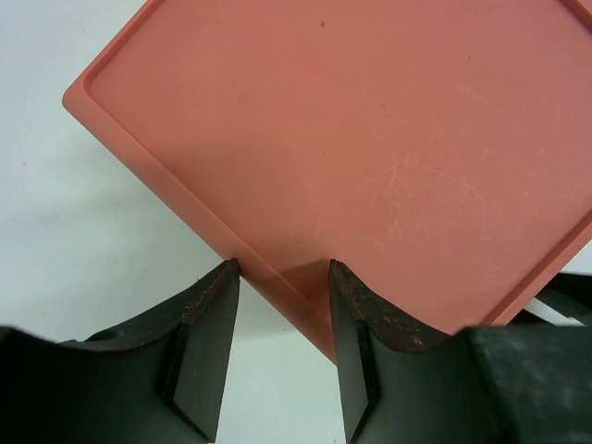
Operator: What's the range from the camera to point (x=560, y=88)?
[1] 301 millimeters
[2] 143 millimeters
[3] 1339 millimeters
[4] 635 millimeters
Robot: 2
Operator: What's the range from the camera to point (x=170, y=64)?
[1] 147 millimeters
[2] 473 millimeters
[3] 264 millimeters
Robot: 1
Operator: What's the range from the camera to point (x=345, y=261)?
[1] 146 millimeters
[2] 103 millimeters
Robot: 1
Operator: What's the range from the camera to point (x=422, y=167)?
[1] 91 millimeters
[2] 143 millimeters
Robot: 2
Operator: What's the range from the camera to point (x=266, y=394)?
[1] 155 millimeters
[2] 301 millimeters
[3] 80 millimeters
Robot: 2
